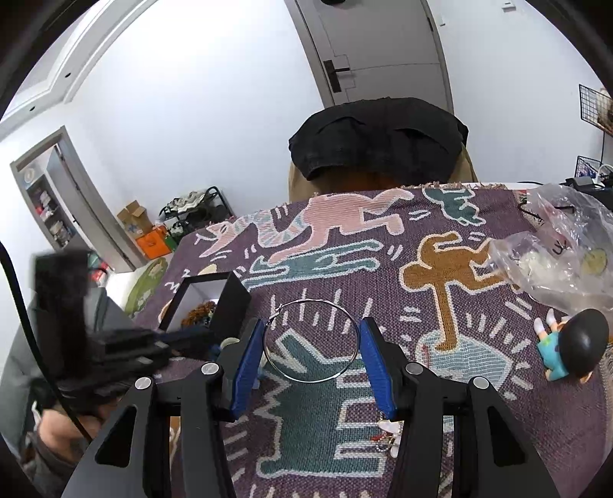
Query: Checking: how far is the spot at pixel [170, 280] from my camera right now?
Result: ~46.4 centimetres
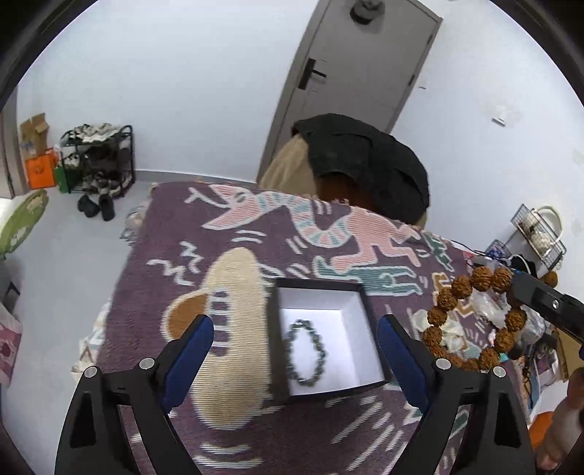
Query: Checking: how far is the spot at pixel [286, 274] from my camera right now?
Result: ~30.1 centimetres
